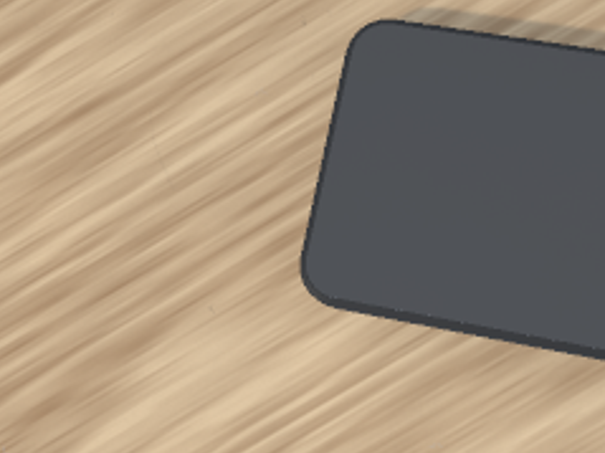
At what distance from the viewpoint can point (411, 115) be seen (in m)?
0.257

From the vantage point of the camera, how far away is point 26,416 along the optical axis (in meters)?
0.272

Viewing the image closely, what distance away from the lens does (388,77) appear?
260 millimetres

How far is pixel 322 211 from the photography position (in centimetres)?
25.7

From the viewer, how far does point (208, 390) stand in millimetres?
263

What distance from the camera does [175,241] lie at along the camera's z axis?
272 mm
